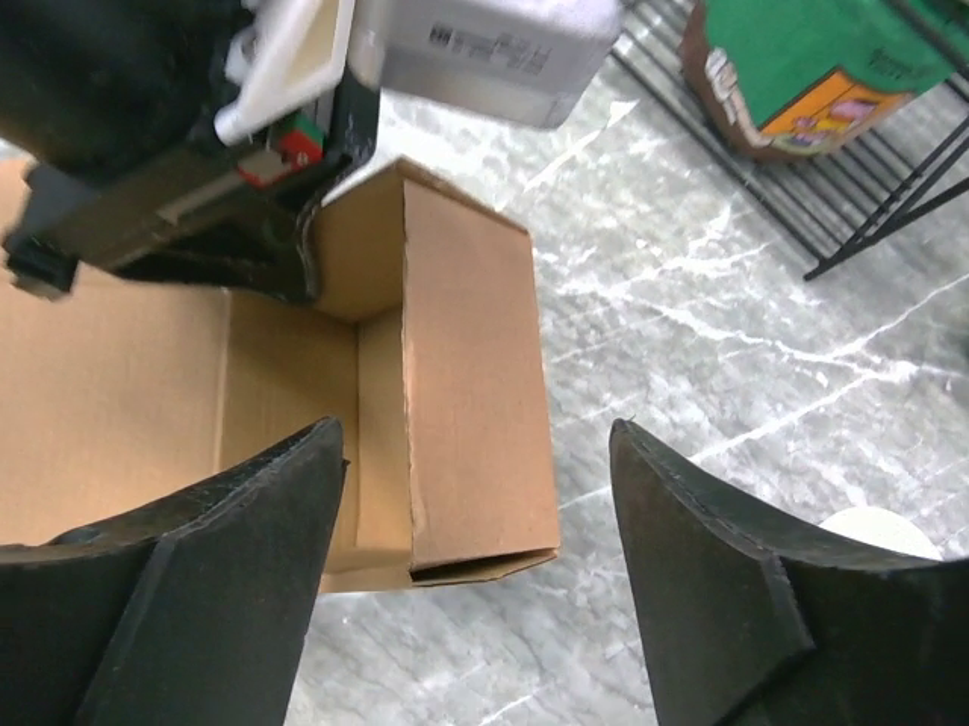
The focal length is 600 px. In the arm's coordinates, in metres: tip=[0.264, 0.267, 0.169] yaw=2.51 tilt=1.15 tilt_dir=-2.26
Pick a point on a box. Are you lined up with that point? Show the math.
Box: pixel (143, 389)
Going straight down, the gripper lands at: (470, 439)
Error right in the picture ≈ -0.113 m
Error up in the picture ≈ 0.023 m
Picture right, in the arm's axes = (cos(yaw), sin(yaw)) = (cos(2.51), sin(2.51)) = (-0.807, 0.590)
Picture up, in the arm's axes = (-sin(yaw), cos(yaw)) = (-0.590, -0.807)
Move = error right * picture right + error up * picture up = -0.113 * (-0.807, 0.590) + 0.023 * (-0.590, -0.807) = (0.078, -0.085) m
New position = tip + move = (0.264, 0.267) + (0.078, -0.085) = (0.342, 0.182) m
Length of the move = sqrt(0.078^2 + (-0.085)^2) = 0.115 m
Lined up (within 0.02 m)? 0.115 >= 0.02, so no
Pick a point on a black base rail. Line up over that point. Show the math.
Black base rail: pixel (839, 203)
Going straight down, the gripper lands at: (470, 439)
Error right in the picture ≈ 0.242 m
Error up in the picture ≈ 0.174 m
Picture right, in the arm's axes = (cos(yaw), sin(yaw)) = (cos(2.51), sin(2.51)) = (-0.807, 0.590)
Picture up, in the arm's axes = (-sin(yaw), cos(yaw)) = (-0.590, -0.807)
Move = error right * picture right + error up * picture up = 0.242 * (-0.807, 0.590) + 0.174 * (-0.590, -0.807) = (-0.298, 0.002) m
New position = tip + move = (0.264, 0.267) + (-0.298, 0.002) = (-0.034, 0.269) m
Length of the move = sqrt((-0.298)^2 + 0.002^2) = 0.298 m
Already lined up (within 0.02 m)? 0.298 >= 0.02, so no
